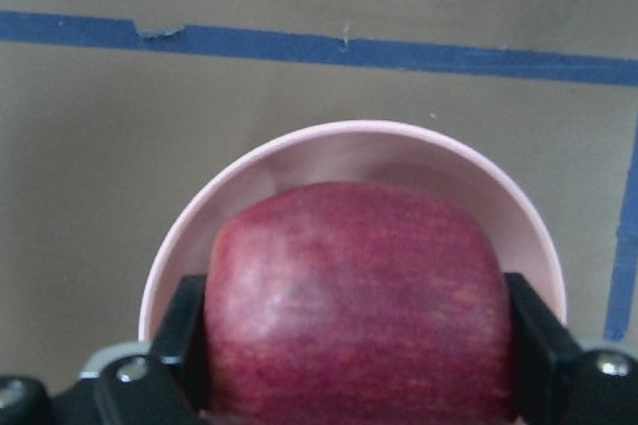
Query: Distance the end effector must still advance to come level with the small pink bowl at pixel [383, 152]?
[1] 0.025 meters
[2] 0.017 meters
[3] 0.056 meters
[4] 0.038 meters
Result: [3] 0.056 meters
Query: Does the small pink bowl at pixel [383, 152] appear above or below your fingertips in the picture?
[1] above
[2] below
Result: [1] above
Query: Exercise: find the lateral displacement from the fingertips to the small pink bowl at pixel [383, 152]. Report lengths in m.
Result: right 0.014 meters
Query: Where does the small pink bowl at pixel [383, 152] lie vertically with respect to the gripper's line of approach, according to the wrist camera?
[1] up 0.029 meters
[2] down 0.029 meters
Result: [1] up 0.029 meters
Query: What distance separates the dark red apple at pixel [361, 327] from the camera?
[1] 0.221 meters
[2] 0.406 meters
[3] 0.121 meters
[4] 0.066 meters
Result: [3] 0.121 meters
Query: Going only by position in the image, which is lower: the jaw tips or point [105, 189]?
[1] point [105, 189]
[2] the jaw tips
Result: [2] the jaw tips
